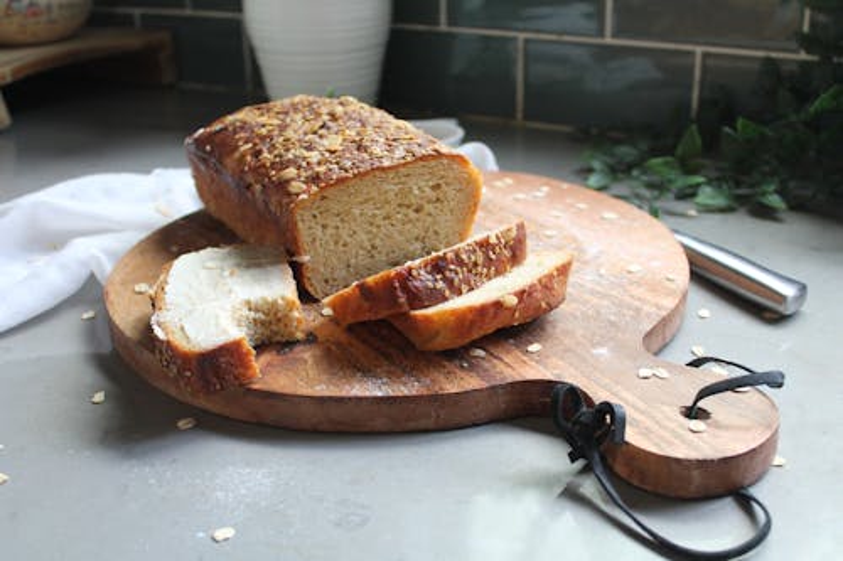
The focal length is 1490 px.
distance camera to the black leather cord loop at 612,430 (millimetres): 661
